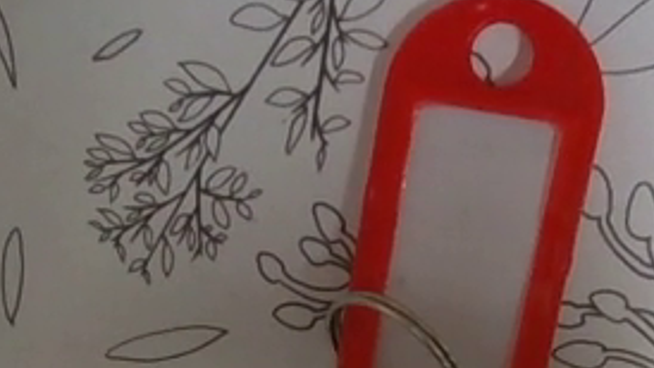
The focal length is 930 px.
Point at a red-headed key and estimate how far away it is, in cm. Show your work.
Pixel: (523, 137)
Edges: (363, 204), (573, 250)
Apparent size = √((573 − 363)² + (250 − 204)²) = 215 px
Actual size ≈ 2.2 cm
Depth = focal length × actual size ÷ apparent size = 930 × 2.2 ÷ 215 = 9.5 cm
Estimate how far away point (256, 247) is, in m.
0.101
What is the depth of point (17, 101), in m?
0.099
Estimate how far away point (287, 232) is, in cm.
10.0
